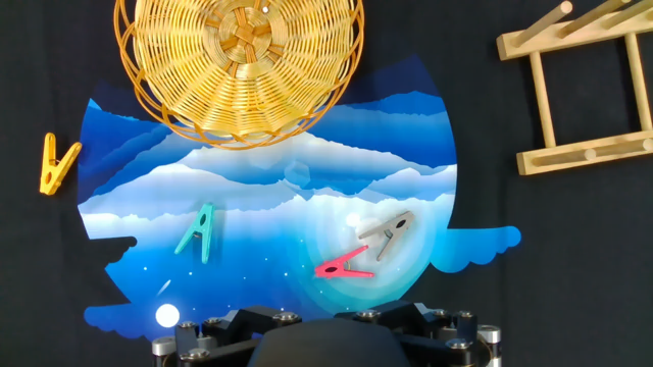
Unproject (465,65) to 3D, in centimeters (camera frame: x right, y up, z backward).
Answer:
(13.0, 11.9, -44.4)

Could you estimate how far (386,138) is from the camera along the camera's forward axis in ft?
1.458

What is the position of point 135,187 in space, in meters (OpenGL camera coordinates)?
(-0.187, 0.003, -0.443)

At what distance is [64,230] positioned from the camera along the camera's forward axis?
17.43 inches

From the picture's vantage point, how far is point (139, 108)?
1.447 feet

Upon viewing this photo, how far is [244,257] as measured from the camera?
17.50 inches

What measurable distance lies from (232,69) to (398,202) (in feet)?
0.660

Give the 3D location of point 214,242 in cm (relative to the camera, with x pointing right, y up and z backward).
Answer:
(-11.1, -5.0, -44.4)

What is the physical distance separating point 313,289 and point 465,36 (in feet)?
0.931

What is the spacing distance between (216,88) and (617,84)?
38.3cm

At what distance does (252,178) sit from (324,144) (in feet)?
0.254

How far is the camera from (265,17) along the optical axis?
432 millimetres

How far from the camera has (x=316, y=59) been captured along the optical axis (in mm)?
431

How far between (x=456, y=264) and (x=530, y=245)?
0.073m

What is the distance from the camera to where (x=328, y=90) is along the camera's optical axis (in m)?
0.412

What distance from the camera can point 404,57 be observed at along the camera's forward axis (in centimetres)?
44.3

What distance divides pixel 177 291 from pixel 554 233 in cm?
36.8

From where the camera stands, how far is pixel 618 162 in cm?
44.7
